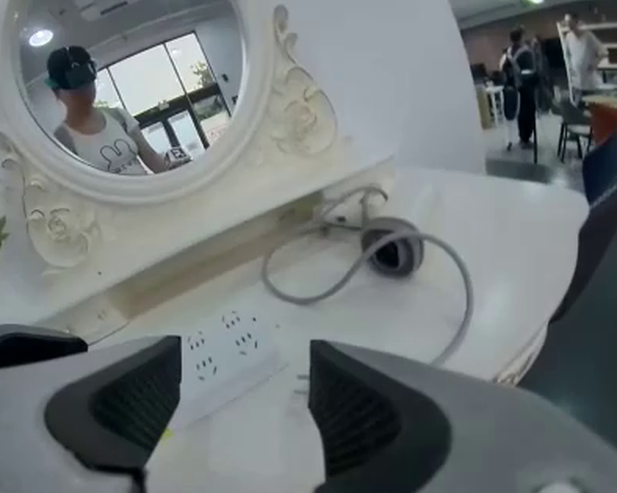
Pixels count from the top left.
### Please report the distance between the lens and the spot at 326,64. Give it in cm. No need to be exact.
42

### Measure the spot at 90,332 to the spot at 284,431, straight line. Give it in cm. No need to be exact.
33

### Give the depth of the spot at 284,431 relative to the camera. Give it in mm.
165

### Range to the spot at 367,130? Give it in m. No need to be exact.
0.52

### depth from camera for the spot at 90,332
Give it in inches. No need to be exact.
10

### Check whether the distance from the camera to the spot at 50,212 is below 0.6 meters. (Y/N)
Y

